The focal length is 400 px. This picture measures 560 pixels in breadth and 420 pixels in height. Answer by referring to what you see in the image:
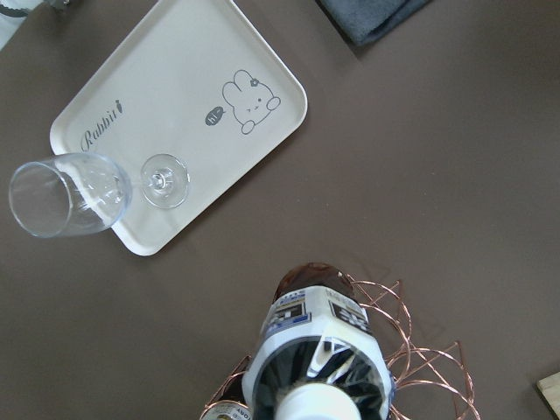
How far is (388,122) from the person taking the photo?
1.447 ft

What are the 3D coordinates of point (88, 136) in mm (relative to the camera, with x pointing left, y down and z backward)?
(254, -96, -533)

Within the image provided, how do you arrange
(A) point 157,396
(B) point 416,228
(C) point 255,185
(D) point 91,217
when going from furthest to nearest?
(A) point 157,396
(C) point 255,185
(B) point 416,228
(D) point 91,217

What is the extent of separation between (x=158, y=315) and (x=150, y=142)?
231 mm

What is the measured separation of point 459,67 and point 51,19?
504 millimetres

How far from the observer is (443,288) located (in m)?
0.451

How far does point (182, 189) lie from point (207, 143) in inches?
2.62

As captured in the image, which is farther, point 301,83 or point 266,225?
point 266,225

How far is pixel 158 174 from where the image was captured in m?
0.513

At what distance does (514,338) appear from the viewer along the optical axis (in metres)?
0.439

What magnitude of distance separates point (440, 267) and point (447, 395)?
0.153m

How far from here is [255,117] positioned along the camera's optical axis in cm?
47.4

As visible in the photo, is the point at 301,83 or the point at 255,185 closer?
the point at 301,83

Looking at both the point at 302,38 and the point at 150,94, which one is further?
the point at 150,94

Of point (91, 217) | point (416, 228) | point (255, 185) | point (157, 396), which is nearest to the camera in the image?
point (91, 217)

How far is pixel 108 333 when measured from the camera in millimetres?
570

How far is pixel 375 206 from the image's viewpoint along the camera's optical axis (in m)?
0.457

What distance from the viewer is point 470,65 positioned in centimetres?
41.4

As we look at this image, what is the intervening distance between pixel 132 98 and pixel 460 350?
1.617 ft

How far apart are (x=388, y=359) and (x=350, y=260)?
0.125 meters

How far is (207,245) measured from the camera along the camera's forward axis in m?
0.514

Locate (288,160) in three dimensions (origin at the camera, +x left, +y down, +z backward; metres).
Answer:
(-0.008, -0.056, -0.474)

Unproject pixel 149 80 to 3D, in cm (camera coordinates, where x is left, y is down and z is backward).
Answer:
(16.3, -15.8, -50.1)
